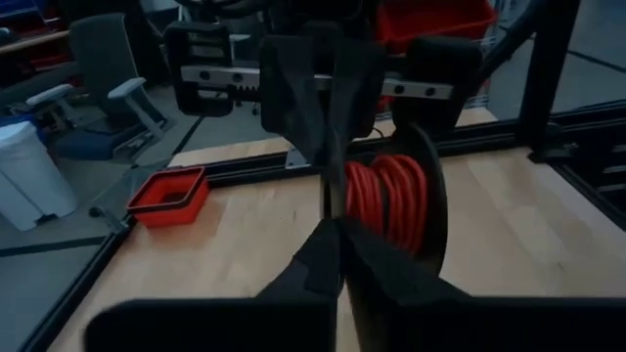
Operator: How far does the camera sit from the point at (x=326, y=223)?
Robot: 99 millimeters
Operator: What is the depth value of the point at (x=430, y=163)?
Robot: 130 millimeters
Operator: What's the range from the camera to the point at (x=320, y=239)?
Robot: 86 millimeters
Operator: Estimate, in the real 3D scene, the distance from the point at (x=544, y=144) to the point at (x=443, y=217).
Robot: 551 millimeters
Operator: Given the point at (x=104, y=55) and the point at (x=443, y=217), return the one farther from the camera.
Robot: the point at (x=104, y=55)
Operator: So how far away from us is the point at (x=544, y=144) in this picture?
Robot: 541 millimeters
Operator: What's the depth to the point at (x=570, y=74)?
Robot: 2557 millimeters
